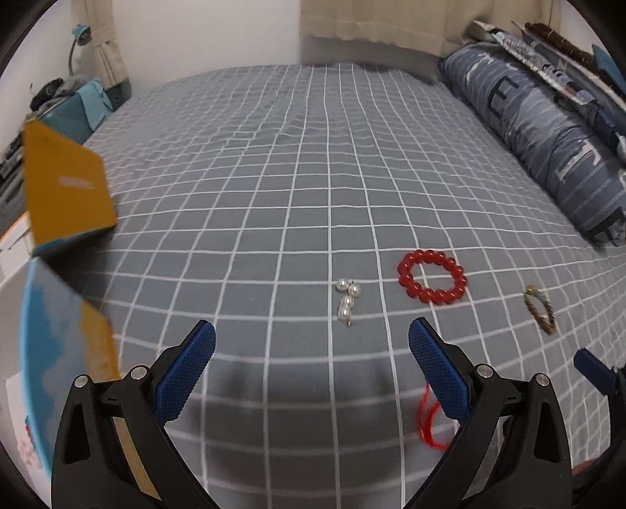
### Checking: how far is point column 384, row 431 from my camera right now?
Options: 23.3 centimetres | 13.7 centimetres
13.7 centimetres

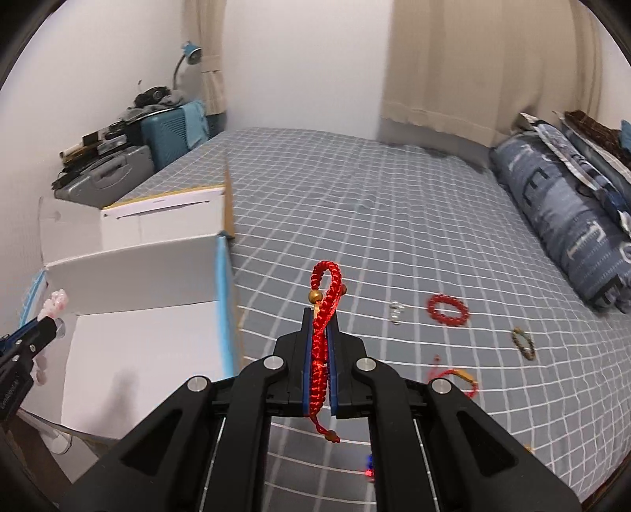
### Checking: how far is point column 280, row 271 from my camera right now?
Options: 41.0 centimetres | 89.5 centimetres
41.0 centimetres

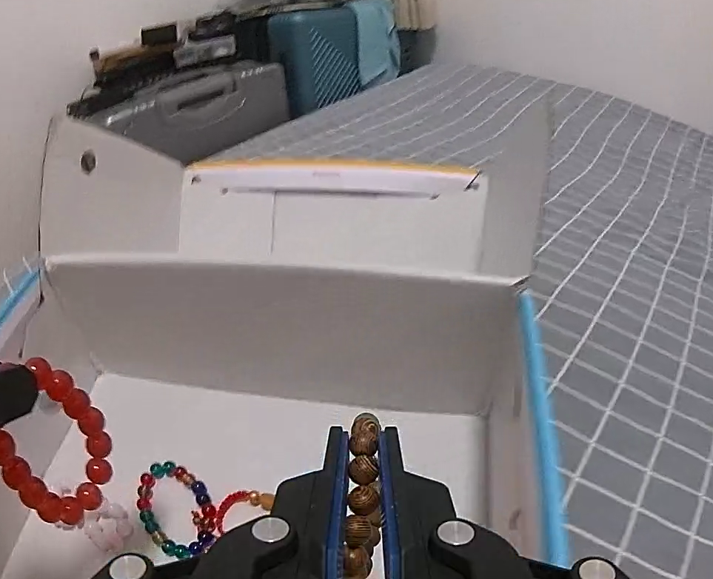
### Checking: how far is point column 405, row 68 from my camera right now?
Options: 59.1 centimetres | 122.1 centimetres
122.1 centimetres

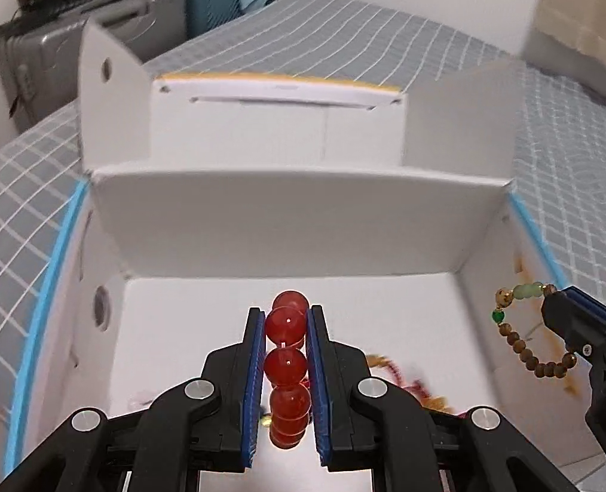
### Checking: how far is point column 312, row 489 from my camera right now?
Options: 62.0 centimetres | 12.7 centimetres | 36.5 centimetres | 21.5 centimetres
21.5 centimetres

